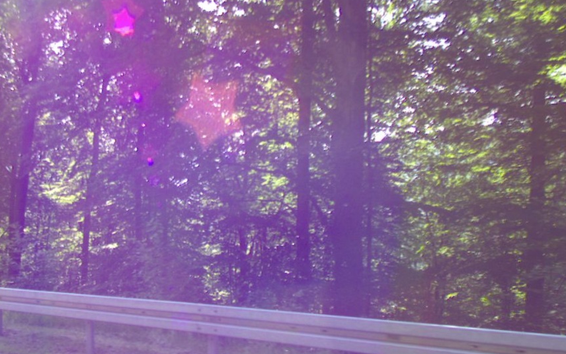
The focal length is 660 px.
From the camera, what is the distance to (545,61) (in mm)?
17479

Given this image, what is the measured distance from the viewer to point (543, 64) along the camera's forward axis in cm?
1826

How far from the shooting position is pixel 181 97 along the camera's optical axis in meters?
19.8

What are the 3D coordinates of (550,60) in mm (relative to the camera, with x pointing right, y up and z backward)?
(6197, 2632, -17337)

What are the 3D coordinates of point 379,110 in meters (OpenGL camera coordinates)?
(1.60, 1.09, -11.84)

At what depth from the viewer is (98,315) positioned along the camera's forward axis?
7703mm

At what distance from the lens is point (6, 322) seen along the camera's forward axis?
11.0 metres

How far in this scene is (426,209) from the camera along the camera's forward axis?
53.4 feet

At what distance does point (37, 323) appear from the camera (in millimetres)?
10727

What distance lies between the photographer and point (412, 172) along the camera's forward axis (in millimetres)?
24798

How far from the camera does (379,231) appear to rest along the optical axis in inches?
966
